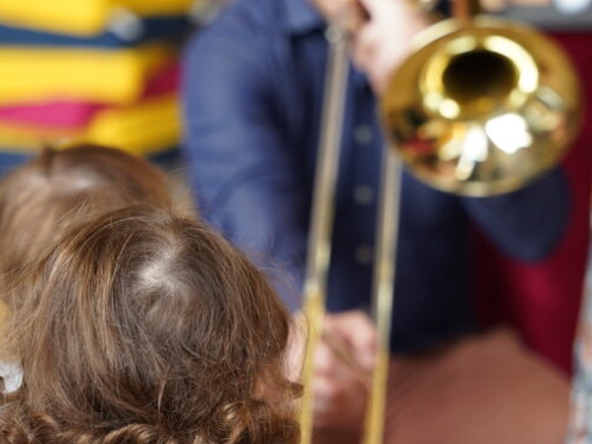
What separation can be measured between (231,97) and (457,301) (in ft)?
1.57

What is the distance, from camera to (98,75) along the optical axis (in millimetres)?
4725

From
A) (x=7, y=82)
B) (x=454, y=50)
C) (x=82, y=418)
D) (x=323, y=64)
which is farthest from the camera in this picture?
(x=7, y=82)

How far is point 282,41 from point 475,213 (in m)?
0.40

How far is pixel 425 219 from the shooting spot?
2.25m

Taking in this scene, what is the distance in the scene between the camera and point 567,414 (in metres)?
2.08

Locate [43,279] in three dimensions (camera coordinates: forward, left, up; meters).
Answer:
(1.15, 0.19, -0.04)

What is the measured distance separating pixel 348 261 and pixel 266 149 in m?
0.23

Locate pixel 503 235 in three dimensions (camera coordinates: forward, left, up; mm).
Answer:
(2098, -288, -18)

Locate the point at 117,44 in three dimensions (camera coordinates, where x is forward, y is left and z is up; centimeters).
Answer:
(476, 56, 56)

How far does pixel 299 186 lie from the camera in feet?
7.21

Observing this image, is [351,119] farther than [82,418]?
Yes

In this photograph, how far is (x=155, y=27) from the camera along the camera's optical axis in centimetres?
491

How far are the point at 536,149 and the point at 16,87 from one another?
3173 millimetres

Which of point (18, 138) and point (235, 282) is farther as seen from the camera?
point (18, 138)

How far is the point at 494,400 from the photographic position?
2105 mm

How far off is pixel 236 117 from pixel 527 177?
0.46 meters

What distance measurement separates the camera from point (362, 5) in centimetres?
208

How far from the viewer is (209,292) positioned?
1122 millimetres

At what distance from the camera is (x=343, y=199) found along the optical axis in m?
2.28

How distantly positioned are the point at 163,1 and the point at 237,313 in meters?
3.96

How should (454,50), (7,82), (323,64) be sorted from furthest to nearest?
(7,82) > (323,64) > (454,50)

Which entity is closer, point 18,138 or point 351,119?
point 351,119
